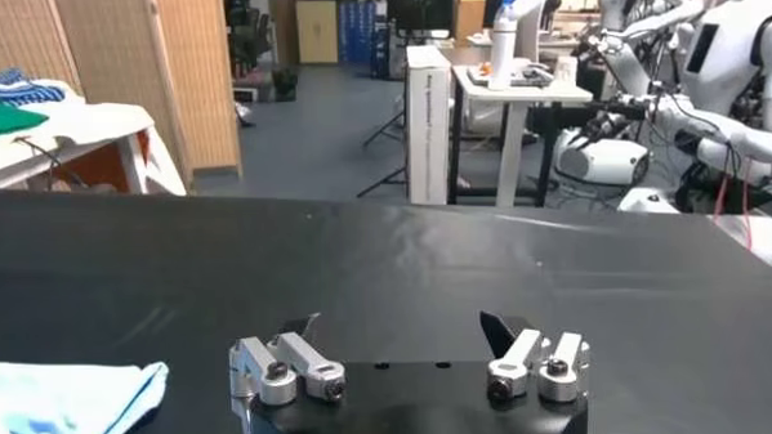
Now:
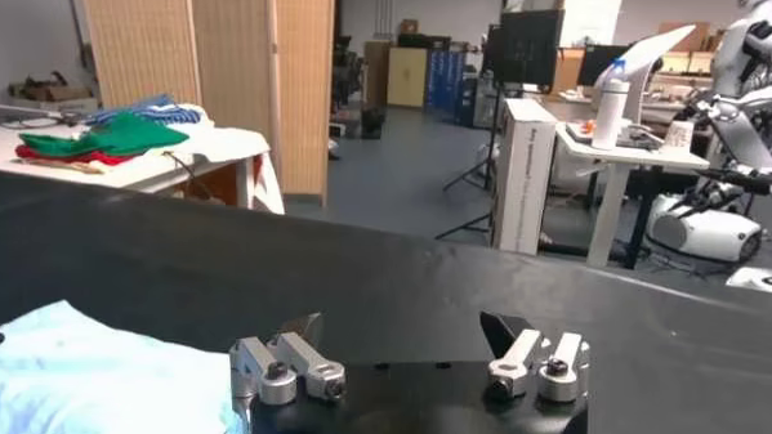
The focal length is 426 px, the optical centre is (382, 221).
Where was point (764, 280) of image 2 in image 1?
[649, 197]
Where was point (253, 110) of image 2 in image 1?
[140, 80]
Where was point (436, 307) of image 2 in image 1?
[309, 271]
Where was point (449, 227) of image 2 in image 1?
[369, 183]
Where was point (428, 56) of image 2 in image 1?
[337, 7]
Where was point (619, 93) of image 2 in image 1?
[506, 32]
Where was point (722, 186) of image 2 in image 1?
[611, 116]
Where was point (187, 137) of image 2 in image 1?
[46, 118]
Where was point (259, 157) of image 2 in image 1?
[144, 133]
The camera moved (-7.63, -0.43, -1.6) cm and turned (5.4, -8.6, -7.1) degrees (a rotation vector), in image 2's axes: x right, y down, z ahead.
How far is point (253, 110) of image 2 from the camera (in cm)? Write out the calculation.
Match in image 1: (140, 80)
Lens distortion: small
Without the rotation = (140, 80) rotated by (-5.4, 8.6, 7.1) degrees = (238, 109)
Shift in x = 238 - 253 = -15 px
Pixels from centre = 238 - 382 = -144 px
Depth = (focal length × move right - pixels from centre × move ahead) / shift = (426 × (-7.63) - (-144) × (-1.6)) / (-15) = (-3250.38 - 230.4) / (-15) = -3480.78 / (-15) = 232.1 cm
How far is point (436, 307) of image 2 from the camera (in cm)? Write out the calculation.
Match in image 1: (309, 271)
Lens distortion: small
Without the rotation = (309, 271) rotated by (-5.4, 8.6, 7.1) degrees = (365, 306)
Shift in x = 365 - 436 = -71 px
Pixels from centre = 365 - 382 = -17 px
Depth = (focal length × move right - pixels from centre × move ahead) / shift = (426 × (-7.63) - (-17) × (-1.6)) / (-71) = (-3250.38 - 27.2) / (-71) = -3277.58 / (-71) = 46.2 cm
